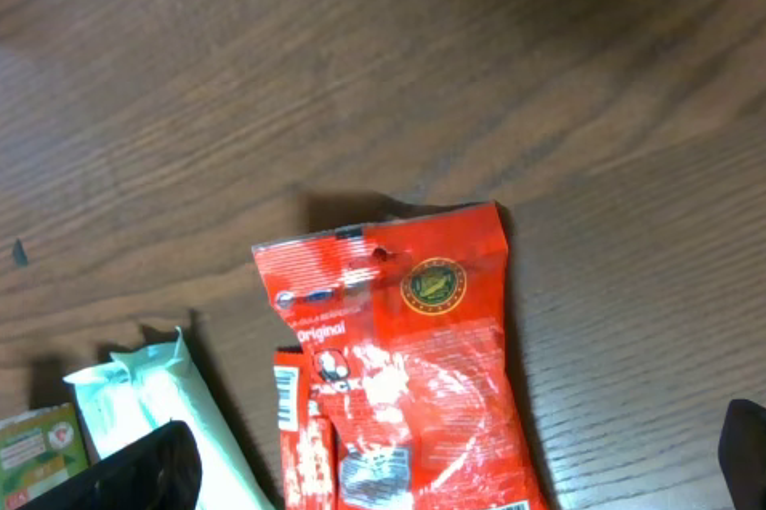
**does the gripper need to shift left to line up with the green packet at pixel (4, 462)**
yes

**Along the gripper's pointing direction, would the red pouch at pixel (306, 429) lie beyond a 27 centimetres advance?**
no

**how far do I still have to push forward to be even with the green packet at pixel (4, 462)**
Roughly 13.1 centimetres.

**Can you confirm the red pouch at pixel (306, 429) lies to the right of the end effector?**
no

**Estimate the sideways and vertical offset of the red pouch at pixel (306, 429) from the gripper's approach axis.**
Left 7.3 centimetres, then down 11.8 centimetres.

